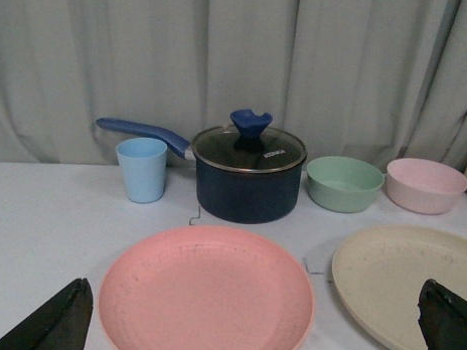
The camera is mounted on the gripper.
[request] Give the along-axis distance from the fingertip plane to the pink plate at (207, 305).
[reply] Approximately 24.6 centimetres.
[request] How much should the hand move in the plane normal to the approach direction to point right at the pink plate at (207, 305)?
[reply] Go 1.2 centimetres to the left and 25.3 centimetres down.
